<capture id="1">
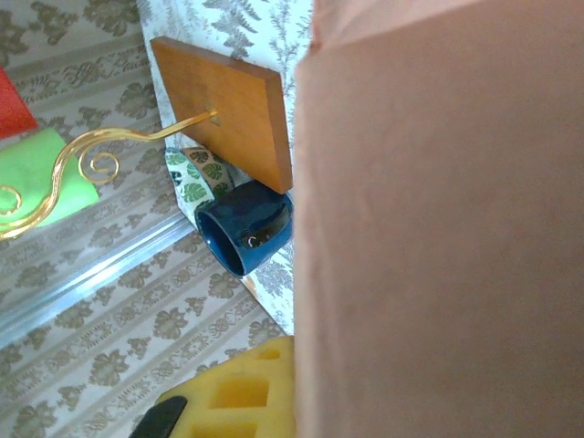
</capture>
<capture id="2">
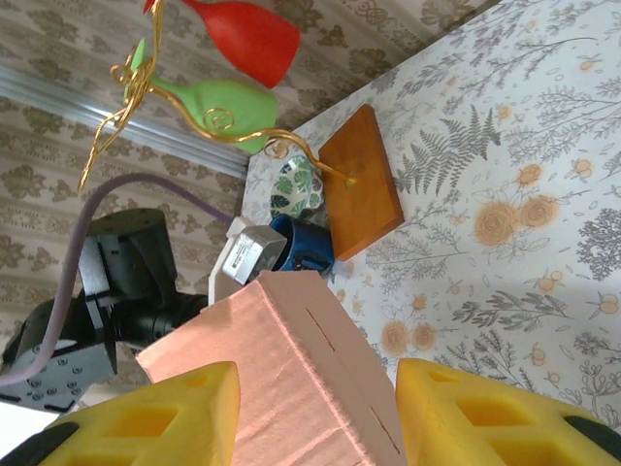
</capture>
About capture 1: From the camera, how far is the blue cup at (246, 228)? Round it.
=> Depth: 35 cm.
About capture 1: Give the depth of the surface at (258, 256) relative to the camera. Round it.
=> Maybe 36 cm.
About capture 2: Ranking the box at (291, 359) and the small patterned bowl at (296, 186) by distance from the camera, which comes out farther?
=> The small patterned bowl is farther.
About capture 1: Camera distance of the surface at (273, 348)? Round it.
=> Maybe 8 cm.
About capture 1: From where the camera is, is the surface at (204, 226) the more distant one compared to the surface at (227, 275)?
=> Nope.
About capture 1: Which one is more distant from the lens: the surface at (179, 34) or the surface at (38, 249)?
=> It's the surface at (38, 249).
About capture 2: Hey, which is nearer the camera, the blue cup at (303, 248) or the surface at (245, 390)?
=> The surface at (245, 390) is in front.
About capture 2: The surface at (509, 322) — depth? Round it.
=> The depth is 35 cm.
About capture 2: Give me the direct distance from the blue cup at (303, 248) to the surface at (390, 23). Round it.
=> 33 cm
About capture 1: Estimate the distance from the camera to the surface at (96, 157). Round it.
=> Estimated at 33 cm.
